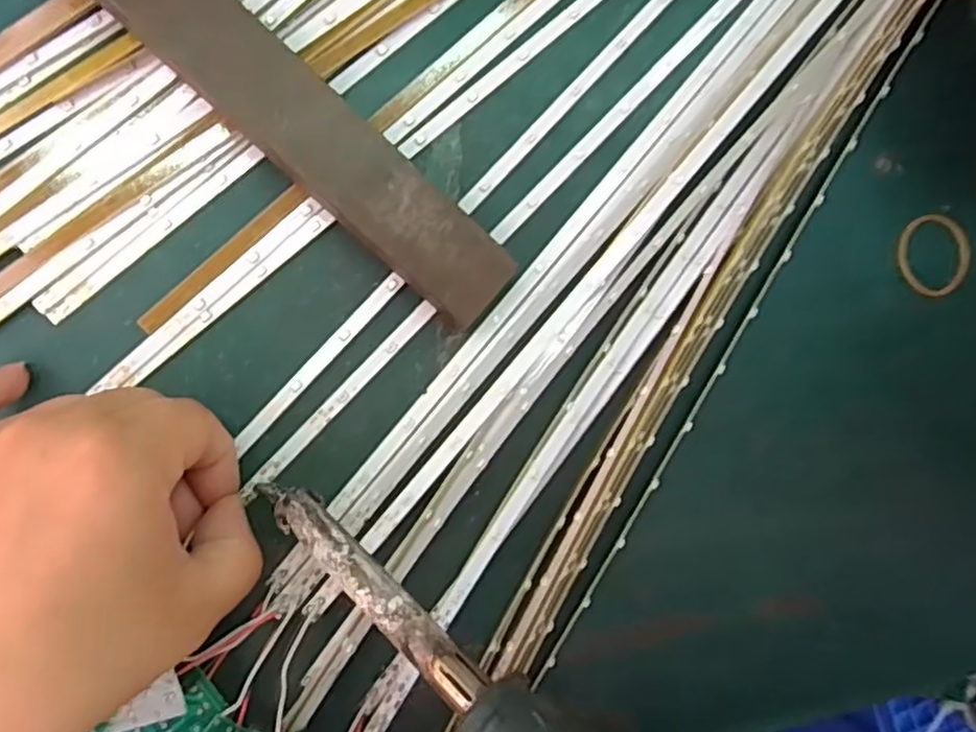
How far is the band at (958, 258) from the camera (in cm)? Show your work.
Edges: (933, 213), (933, 299)
Real span: about 3.4 cm
Span in the image = 299 - 213 = 86 px
Focal length: about 700 px
Distance from the camera = focal length * real span / span in the image = 700 * 3.4 / 86 = 27.7 cm
